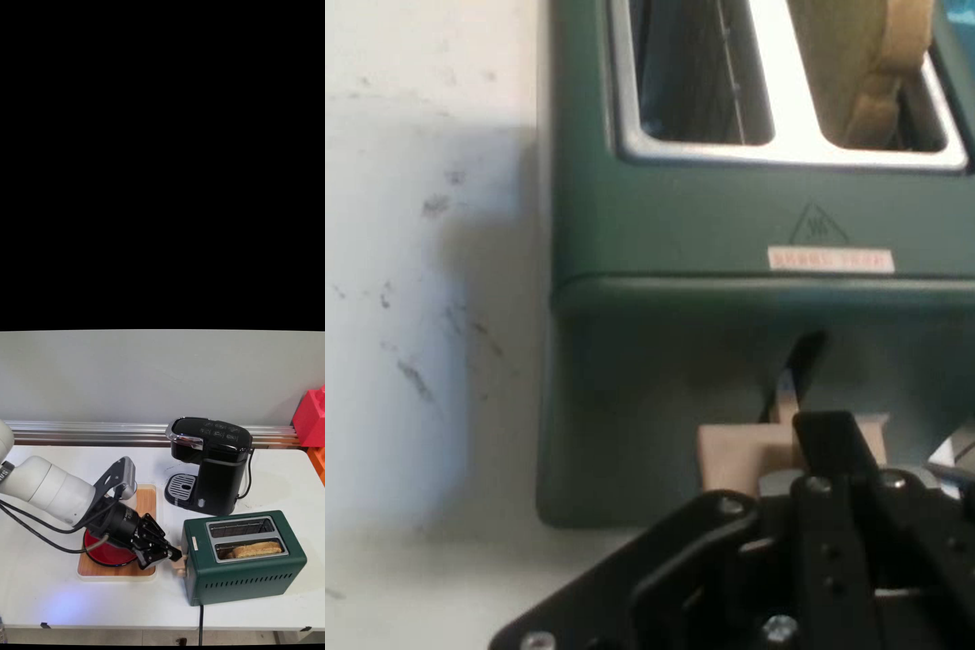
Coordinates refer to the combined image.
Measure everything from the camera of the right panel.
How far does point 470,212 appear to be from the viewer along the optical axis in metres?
0.381

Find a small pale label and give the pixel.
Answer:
(829,258)

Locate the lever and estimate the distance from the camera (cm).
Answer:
[744,459], 18.0 cm

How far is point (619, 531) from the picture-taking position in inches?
12.07

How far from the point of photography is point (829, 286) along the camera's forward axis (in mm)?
185

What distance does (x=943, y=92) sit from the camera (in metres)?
0.230

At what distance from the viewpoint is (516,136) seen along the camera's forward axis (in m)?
0.411

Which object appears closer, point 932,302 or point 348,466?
point 932,302

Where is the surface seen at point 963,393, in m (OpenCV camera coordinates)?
(0.087, 0.019, 0.226)

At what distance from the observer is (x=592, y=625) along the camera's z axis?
0.351 feet

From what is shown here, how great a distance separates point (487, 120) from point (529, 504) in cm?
20.2

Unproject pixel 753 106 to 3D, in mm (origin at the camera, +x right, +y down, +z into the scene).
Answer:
(29, -62, 230)

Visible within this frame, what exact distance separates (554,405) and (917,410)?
103 millimetres

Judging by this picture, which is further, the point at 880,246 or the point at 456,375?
the point at 456,375

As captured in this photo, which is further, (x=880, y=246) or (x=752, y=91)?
(x=752, y=91)

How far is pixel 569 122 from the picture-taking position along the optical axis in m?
0.210

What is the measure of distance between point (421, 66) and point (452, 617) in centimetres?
27.9

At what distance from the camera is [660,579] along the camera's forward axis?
0.389ft

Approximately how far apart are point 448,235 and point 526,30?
0.149 m
